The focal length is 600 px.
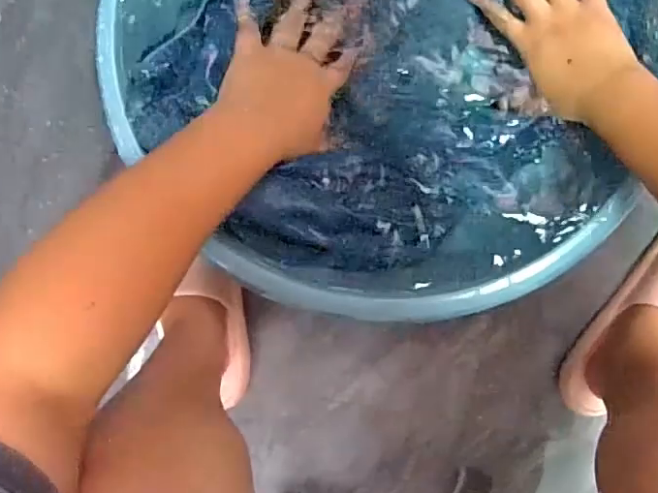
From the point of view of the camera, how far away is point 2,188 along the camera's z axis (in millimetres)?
371

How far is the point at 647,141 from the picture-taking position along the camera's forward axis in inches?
13.11

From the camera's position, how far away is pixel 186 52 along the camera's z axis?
17.19 inches

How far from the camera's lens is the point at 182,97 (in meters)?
0.440

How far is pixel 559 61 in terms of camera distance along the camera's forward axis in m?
0.395

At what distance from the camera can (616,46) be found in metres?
0.374

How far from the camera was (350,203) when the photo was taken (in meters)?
0.447
